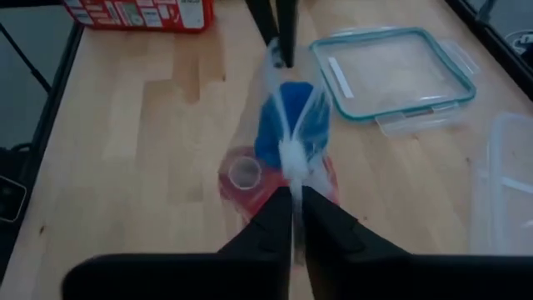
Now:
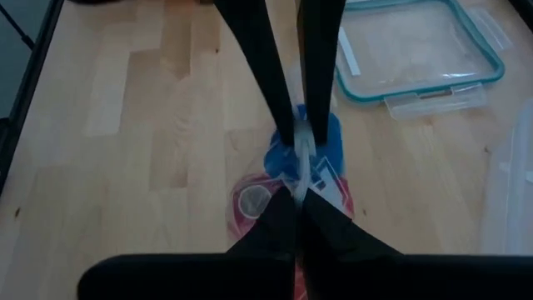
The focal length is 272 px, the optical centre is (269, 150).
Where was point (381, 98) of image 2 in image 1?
[373, 117]
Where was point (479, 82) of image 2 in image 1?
[455, 102]
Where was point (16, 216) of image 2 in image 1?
[40, 233]
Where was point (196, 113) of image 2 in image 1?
[207, 135]
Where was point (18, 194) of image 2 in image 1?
[42, 213]
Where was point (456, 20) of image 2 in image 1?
[431, 50]
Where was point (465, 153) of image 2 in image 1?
[449, 164]
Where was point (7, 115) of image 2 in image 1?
[30, 141]
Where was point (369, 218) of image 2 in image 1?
[369, 224]
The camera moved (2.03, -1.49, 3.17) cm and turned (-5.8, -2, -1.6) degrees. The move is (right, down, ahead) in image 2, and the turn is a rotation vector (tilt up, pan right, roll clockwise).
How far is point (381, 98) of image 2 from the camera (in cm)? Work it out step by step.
Match in image 1: (373, 117)
Lens distortion: small
Corrected for the turn = (373, 117) rotated by (5.8, 2, 1.6) degrees = (387, 91)
Shift in y = 91 - 98 = -7 px, too small to triangulate
Depth ≈ 34.5 cm
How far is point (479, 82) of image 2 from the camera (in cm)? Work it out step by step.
Match in image 1: (455, 102)
Lens distortion: small
Corrected for the turn = (455, 102) rotated by (5.8, 2, 1.6) degrees = (476, 77)
Shift in y = 77 - 82 = -5 px, too small to triangulate
Depth ≈ 35.8 cm
